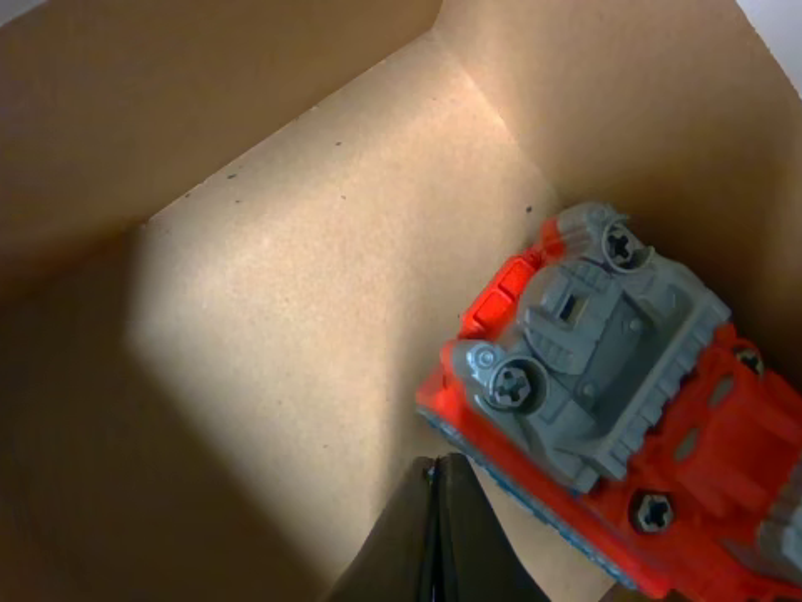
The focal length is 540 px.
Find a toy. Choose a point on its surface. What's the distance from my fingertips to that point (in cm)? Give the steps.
Where the fingertips would meet: at (433, 497), depth ≈ 9.5 cm
Toy: at (727, 494), depth ≈ 10.7 cm
Ahead = object depth - fingertip depth = 10.7 - 9.5 = 1.2 cm
Right of the fingertips ≈ 5.8 cm
Down from the fingertips ≈ 0.4 cm
Straight-line distance = √(ahead² + right² + down²) = √(1.2² + 5.8² + 0.4²) = 5.9 cm
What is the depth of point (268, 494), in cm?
15.4
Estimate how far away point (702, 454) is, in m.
0.108
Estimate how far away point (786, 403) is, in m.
0.114
